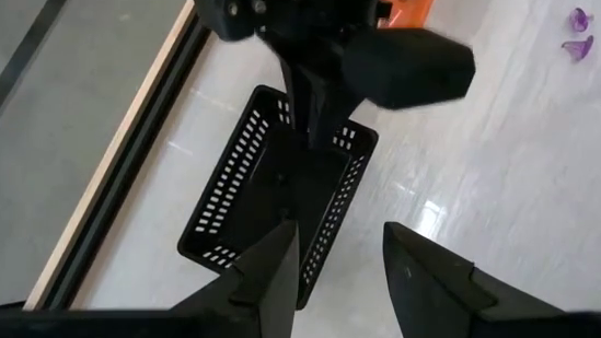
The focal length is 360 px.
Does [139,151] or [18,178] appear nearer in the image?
[139,151]

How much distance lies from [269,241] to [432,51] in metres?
0.12

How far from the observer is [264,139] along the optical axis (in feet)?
1.13

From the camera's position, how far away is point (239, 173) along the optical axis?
0.33m

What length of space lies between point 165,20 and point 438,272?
1478 millimetres

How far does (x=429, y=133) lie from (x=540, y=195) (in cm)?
11.5

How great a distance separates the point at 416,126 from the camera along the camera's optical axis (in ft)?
1.12

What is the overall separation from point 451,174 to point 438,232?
0.06 meters

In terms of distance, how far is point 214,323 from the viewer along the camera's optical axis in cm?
3.8

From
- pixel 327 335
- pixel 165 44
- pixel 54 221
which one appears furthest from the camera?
pixel 54 221

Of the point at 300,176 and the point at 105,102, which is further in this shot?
the point at 105,102

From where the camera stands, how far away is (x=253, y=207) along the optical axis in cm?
33.7

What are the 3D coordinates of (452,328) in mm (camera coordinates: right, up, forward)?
(28, -30, 64)

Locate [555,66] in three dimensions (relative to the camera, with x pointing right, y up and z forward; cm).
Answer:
(25.0, 10.1, 34.0)

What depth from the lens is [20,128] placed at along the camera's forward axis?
1301 millimetres

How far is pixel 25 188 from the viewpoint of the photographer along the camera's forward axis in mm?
1254

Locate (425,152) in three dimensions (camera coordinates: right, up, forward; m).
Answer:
(0.120, 0.016, 0.337)

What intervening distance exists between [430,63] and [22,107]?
1.59m

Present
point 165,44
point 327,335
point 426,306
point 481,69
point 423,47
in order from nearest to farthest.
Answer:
point 426,306, point 423,47, point 327,335, point 481,69, point 165,44

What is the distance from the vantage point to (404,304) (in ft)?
0.29

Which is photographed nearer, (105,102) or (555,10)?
(555,10)

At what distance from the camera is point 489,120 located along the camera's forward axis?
337 millimetres

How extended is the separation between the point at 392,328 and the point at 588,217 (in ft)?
0.68
